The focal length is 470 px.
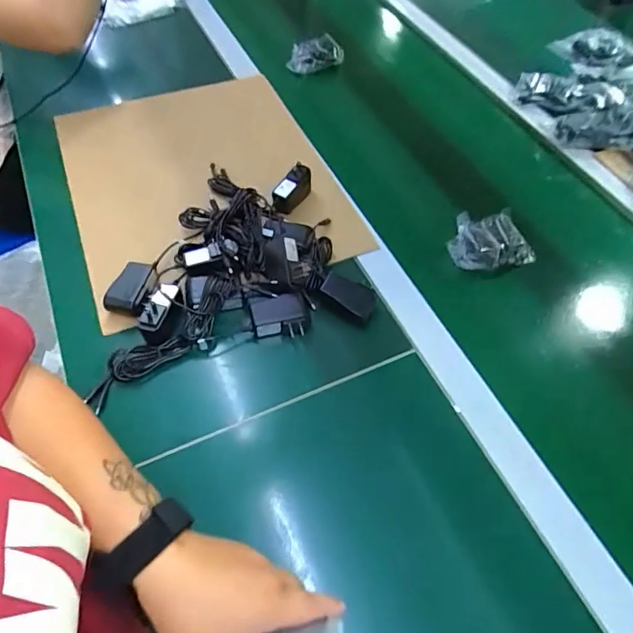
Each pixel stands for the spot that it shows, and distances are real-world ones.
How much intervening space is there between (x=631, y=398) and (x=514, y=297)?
0.371m

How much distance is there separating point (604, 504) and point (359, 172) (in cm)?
113.2

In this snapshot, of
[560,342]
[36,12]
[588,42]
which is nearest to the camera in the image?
[36,12]

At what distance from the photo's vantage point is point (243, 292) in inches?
23.66

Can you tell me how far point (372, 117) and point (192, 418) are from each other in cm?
101.1

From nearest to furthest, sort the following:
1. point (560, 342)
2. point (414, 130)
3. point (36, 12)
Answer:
point (36, 12) < point (560, 342) < point (414, 130)

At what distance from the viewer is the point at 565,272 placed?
0.909 m

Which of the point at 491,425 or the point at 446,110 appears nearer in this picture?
the point at 491,425

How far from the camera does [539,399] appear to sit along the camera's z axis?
112.4 centimetres

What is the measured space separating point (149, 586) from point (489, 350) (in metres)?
0.962

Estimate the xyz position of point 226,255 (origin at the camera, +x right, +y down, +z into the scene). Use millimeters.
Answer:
(-114, -77, 594)

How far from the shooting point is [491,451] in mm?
520

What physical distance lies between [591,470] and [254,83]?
112.7 centimetres

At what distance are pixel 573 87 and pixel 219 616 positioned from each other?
0.924 m

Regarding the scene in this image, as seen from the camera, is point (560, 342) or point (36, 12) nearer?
point (36, 12)

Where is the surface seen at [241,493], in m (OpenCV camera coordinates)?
(-0.100, 0.235, 0.623)

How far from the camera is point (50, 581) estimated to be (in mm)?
188

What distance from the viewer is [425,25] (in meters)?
1.012

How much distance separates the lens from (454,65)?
99.4 centimetres

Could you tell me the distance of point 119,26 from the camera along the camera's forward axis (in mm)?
1087

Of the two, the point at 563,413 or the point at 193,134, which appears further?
the point at 563,413

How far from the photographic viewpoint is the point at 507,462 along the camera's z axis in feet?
1.685

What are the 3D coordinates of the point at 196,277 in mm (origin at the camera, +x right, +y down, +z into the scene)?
(-153, -49, 597)
